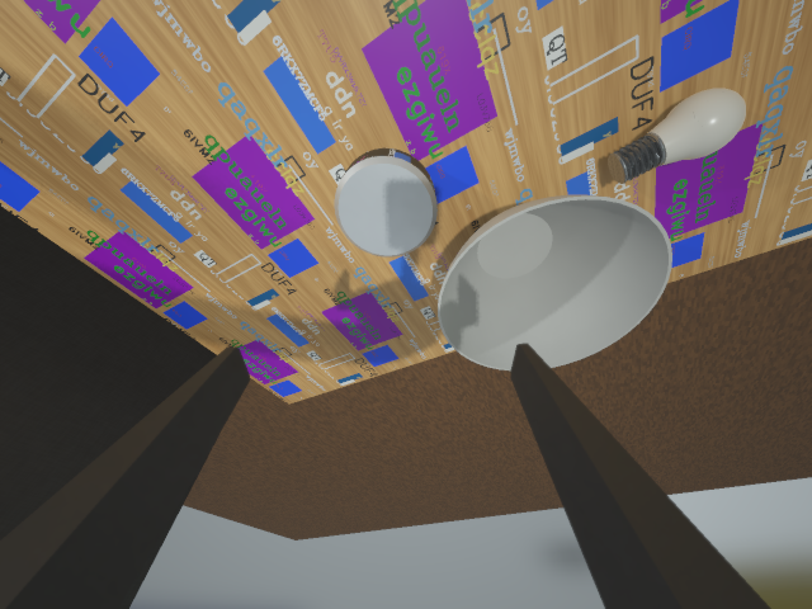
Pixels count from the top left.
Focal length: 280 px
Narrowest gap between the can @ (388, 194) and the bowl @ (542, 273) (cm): 3.1
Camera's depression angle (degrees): 50
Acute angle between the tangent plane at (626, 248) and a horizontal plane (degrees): 64
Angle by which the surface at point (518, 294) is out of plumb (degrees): 32
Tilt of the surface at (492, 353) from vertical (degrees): 20
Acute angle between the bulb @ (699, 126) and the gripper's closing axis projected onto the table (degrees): 32
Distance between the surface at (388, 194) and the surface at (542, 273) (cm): 18.1
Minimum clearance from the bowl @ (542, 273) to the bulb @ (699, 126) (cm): 3.3
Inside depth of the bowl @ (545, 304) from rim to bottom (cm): 8.8
